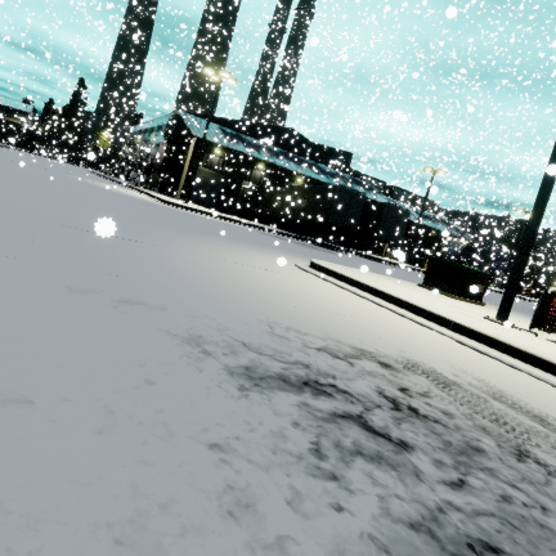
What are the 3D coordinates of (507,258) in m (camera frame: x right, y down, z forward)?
(34.37, -3.32, 64.47)

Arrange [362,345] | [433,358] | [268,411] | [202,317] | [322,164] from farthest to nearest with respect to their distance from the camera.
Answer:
[322,164] → [433,358] → [362,345] → [202,317] → [268,411]

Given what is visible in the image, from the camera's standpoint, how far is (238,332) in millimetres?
3945

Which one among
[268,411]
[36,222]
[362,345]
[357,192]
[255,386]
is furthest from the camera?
[357,192]

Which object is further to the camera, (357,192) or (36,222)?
(357,192)

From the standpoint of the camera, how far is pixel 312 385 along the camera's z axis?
10.5 ft

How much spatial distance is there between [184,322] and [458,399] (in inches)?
103

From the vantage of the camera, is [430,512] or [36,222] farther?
[36,222]

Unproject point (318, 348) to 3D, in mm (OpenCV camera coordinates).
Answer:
(392, 683, 4229)

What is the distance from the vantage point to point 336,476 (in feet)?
7.04

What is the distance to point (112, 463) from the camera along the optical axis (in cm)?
170

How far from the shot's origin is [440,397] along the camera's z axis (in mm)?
3909

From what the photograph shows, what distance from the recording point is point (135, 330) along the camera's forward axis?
3184 millimetres

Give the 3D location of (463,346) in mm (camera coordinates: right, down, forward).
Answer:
(2957, 1068, 6946)

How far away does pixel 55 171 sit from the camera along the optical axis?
85.6 ft

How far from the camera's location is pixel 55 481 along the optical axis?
4.96 feet

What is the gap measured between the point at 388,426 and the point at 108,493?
6.34ft

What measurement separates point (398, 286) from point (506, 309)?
110 inches

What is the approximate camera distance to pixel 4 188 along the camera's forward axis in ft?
31.1

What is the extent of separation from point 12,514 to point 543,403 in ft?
17.1

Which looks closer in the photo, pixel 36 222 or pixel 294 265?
pixel 36 222

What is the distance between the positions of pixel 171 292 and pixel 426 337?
13.8 feet

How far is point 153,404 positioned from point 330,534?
41.2 inches
